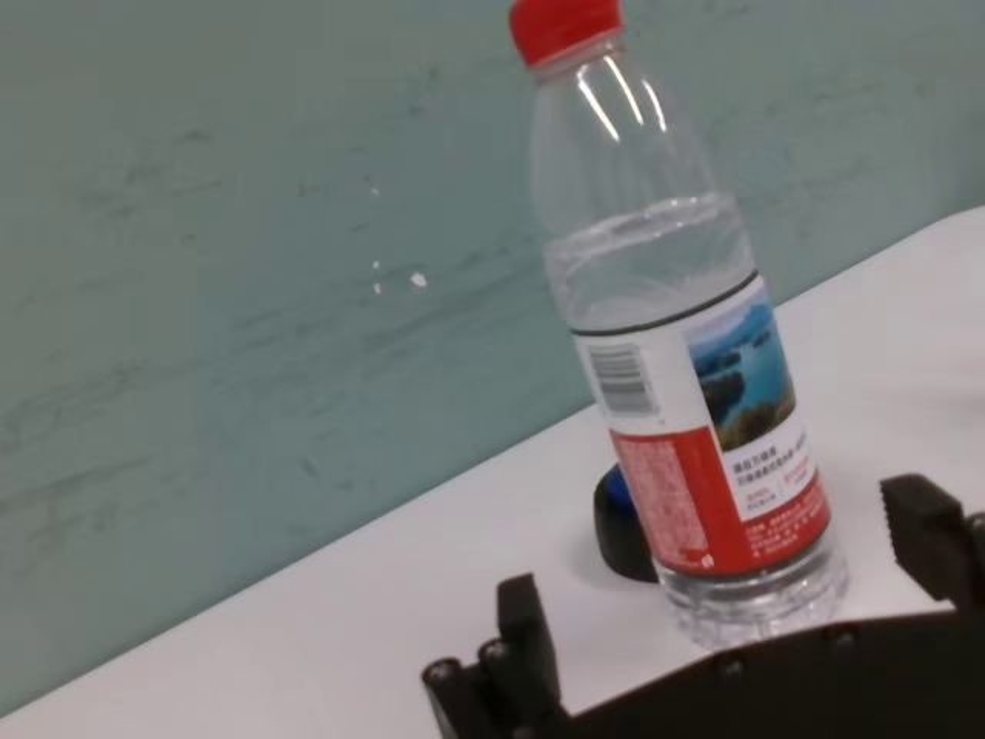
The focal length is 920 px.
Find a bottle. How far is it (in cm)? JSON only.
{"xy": [662, 299], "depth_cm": 27.7}
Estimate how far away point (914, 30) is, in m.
0.709
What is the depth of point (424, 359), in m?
0.570
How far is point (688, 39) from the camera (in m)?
0.624
